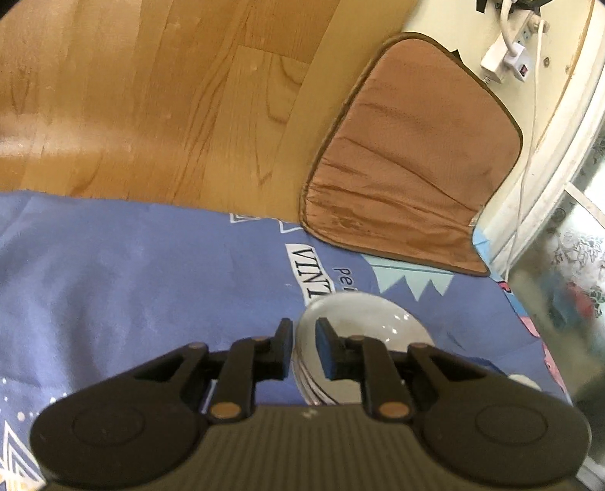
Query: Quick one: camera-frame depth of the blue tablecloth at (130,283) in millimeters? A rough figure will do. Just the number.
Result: 196
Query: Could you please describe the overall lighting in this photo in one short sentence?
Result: The scene is well lit, with a bright reflection on the wooden surface at the left.
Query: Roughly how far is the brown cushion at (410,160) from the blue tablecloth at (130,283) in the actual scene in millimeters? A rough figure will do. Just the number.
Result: 373
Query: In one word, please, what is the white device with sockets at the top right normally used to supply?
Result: Electricity
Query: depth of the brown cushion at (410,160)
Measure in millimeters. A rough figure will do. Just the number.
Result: 379
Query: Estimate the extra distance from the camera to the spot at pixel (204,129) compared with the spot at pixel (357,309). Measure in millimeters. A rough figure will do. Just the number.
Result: 121
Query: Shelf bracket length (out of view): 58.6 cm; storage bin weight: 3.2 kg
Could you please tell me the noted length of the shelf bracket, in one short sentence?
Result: The shelf bracket's noted length is 58.6 cm.
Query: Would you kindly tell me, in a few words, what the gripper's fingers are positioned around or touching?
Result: A round white dish-like object
